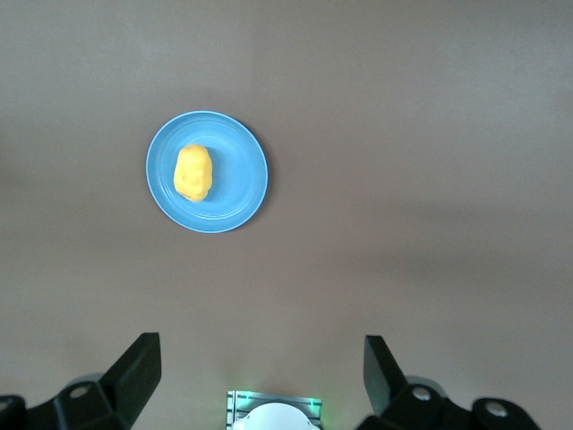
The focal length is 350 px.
What is the depth value of pixel (x=512, y=101)?
[A] 53 cm
[B] 76 cm
=> [A] 53 cm
Could you estimate how far pixel (x=222, y=173) is from the camera?
[A] 58 cm
[B] 34 cm
=> [A] 58 cm
Depth ordering question: pixel (x=71, y=30) in front of pixel (x=532, y=404) relative to the camera?
[A] No
[B] Yes
=> [B] Yes
please estimate depth for pixel (x=470, y=205)
[A] 309 cm
[B] 58 cm
[C] 101 cm
[D] 176 cm
=> [B] 58 cm
